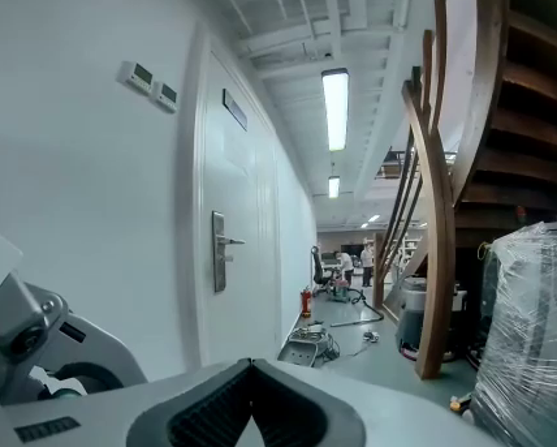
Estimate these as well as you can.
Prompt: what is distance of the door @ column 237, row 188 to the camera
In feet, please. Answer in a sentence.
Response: The distance from the camera to the door @ column 237, row 188 is 3.7 feet.

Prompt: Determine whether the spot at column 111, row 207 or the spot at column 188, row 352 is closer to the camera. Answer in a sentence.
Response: Looking at the spot at column 111, row 207 and the spot at column 188, row 352, what sits nearer the lens is the spot at column 111, row 207.

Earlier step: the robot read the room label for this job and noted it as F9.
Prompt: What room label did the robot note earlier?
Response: The robot noted the room label as F9.

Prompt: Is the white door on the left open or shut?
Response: Shut

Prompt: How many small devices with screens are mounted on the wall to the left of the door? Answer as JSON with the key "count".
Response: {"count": 2}

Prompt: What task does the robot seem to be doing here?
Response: It seems to be moving through or looking along a workshop corridor, with nothing held in its gripper.

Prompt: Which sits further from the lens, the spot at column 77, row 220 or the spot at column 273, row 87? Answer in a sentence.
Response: Comparing the spot at column 77, row 220 and the spot at column 273, row 87, the more distant object is the spot at column 273, row 87.

